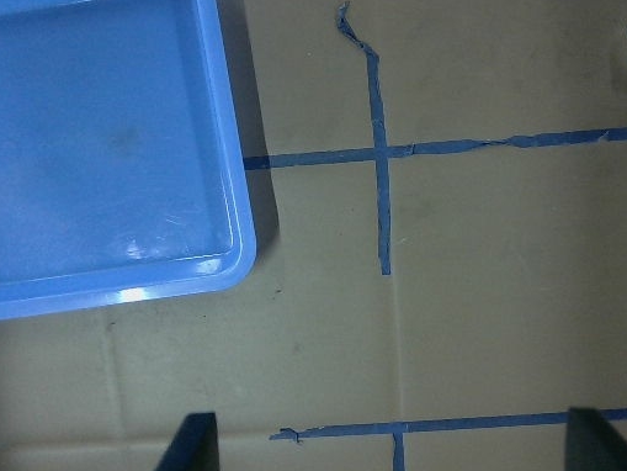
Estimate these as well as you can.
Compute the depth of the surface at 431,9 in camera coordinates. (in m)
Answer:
0.436 metres
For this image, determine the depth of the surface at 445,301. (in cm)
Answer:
47.9 centimetres
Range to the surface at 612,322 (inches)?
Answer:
18.5 inches
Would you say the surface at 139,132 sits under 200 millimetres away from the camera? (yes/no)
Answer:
no
